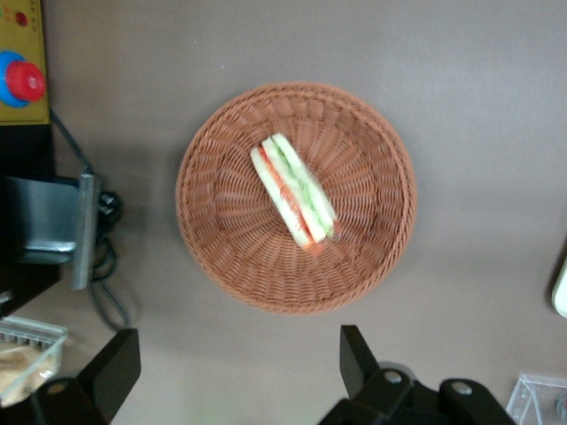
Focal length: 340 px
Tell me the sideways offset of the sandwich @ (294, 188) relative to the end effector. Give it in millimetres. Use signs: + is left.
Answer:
-23
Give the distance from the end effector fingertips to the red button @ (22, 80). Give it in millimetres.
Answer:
403
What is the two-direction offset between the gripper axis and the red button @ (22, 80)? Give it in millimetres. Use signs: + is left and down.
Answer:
[275, -165]
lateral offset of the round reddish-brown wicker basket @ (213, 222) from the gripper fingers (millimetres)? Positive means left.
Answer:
85
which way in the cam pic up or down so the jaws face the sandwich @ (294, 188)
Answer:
up
